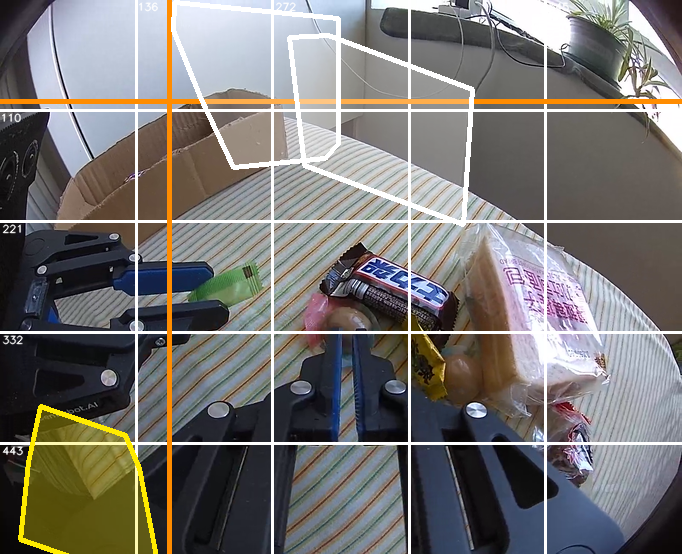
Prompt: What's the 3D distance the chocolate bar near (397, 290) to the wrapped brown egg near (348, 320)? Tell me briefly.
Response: About 3.2 centimeters, straight-line.

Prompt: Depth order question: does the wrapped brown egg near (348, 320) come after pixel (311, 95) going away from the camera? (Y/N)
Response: N.

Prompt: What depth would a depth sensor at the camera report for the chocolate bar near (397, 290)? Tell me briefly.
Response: Roughly 14.4 centimeters.

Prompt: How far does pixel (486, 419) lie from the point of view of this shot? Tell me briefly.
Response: Maybe 6.0 centimeters.

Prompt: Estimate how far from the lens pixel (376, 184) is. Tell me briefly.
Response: About 22.9 centimeters.

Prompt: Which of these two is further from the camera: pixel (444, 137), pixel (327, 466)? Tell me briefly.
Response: Pixel (444, 137) is farther.

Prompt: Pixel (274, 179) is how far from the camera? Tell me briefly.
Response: Depth: 23.8 centimeters.

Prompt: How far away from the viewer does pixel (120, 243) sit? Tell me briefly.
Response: 11.6 centimeters.

